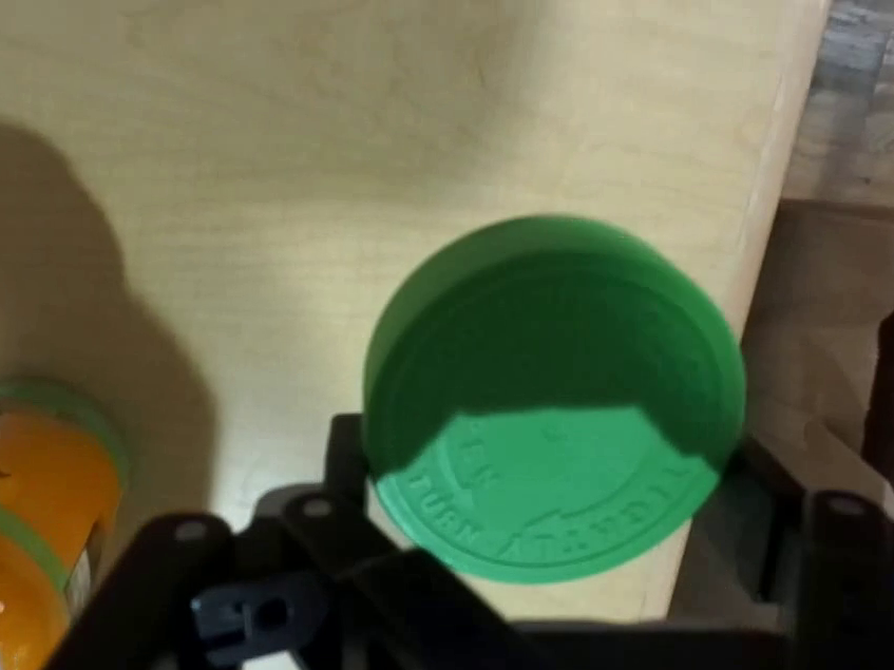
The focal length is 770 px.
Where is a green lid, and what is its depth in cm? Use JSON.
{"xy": [553, 372], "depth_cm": 13.7}
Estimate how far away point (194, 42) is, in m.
0.337
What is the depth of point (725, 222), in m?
0.396
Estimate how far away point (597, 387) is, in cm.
13.9
